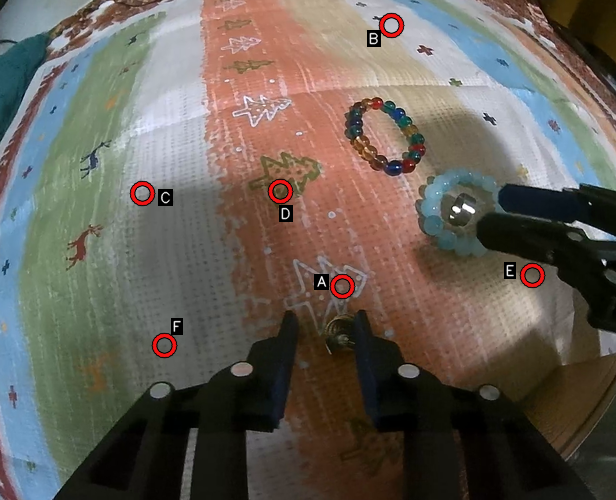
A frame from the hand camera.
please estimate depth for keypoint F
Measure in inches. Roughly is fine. approx. 5 inches
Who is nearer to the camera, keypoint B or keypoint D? keypoint D
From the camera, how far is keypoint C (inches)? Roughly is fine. approx. 6 inches
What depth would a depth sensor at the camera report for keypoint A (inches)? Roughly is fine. approx. 5 inches
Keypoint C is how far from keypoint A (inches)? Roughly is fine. approx. 5 inches
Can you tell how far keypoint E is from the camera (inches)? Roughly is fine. approx. 5 inches
